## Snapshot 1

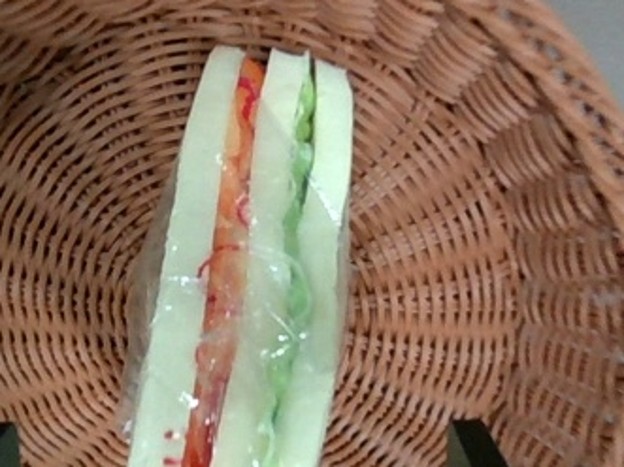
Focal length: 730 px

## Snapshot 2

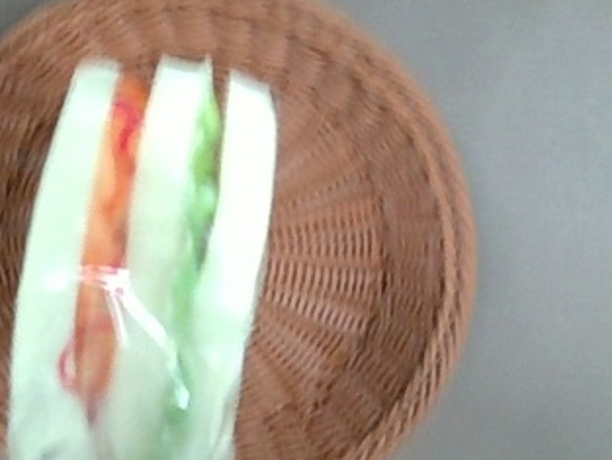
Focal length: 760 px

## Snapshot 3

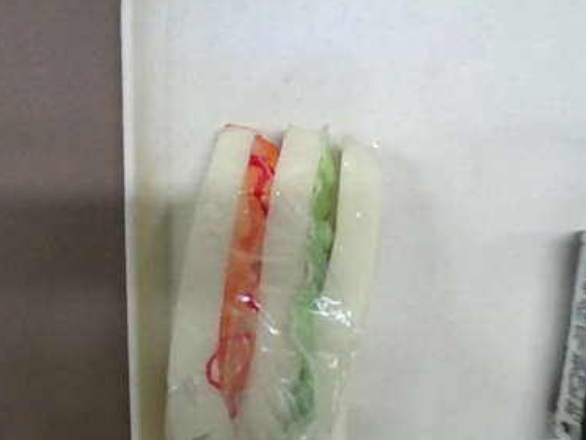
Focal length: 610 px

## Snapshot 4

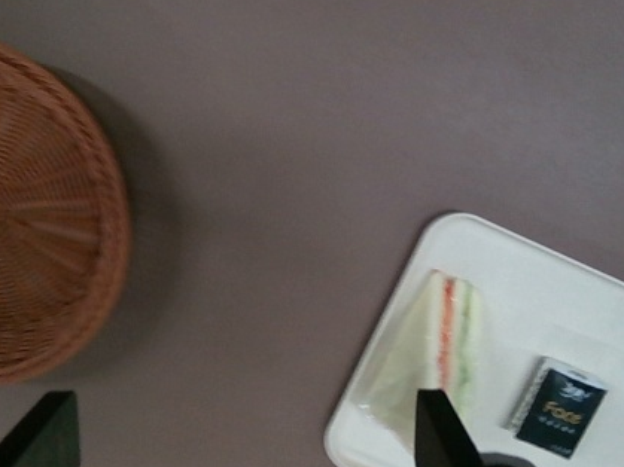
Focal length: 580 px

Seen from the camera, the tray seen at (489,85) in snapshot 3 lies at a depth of 0.20 meters.
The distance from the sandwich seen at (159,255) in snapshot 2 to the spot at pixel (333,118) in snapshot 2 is 0.30 meters.
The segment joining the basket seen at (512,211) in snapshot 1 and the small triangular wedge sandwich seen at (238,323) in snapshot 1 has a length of 0.12 meters.
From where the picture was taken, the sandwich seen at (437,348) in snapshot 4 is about 0.52 meters away.
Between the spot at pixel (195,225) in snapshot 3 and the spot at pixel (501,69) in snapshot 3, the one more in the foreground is the spot at pixel (195,225) in snapshot 3.
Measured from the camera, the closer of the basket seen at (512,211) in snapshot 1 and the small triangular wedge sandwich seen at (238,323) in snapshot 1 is the small triangular wedge sandwich.
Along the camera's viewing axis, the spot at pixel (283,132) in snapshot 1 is 0.22 meters out.
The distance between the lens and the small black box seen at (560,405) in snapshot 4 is 0.48 meters.
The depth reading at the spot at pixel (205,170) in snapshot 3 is 0.20 meters.
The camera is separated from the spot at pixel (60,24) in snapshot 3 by 0.20 meters.
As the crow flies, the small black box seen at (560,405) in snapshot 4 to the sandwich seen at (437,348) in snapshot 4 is 0.11 meters.
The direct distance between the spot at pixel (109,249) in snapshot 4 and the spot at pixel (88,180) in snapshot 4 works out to 0.07 meters.
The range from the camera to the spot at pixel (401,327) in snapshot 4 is 0.52 meters.
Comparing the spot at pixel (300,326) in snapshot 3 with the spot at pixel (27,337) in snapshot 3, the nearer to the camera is the spot at pixel (300,326) in snapshot 3.
